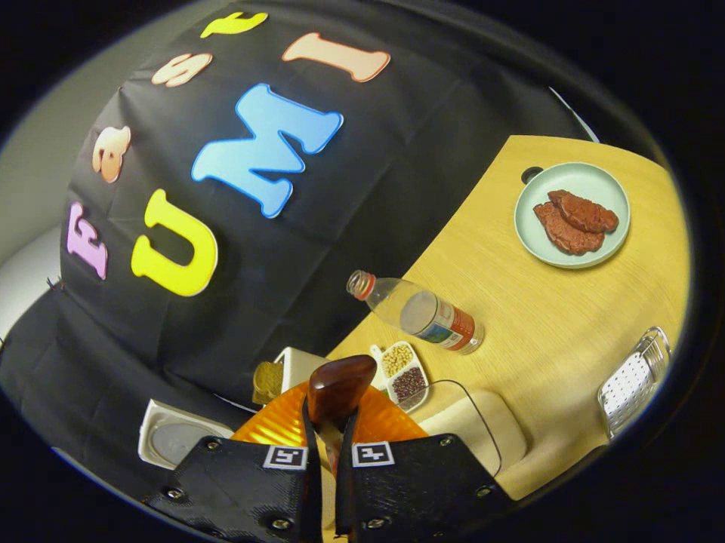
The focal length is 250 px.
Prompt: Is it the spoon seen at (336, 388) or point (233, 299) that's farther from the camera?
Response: point (233, 299)

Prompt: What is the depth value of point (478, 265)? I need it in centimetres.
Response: ~41.1 centimetres

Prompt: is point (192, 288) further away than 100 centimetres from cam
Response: no

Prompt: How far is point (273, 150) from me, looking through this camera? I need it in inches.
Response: ~19.6 inches

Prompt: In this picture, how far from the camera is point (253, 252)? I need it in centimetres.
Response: ~59.5 centimetres

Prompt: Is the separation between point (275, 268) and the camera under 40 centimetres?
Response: no

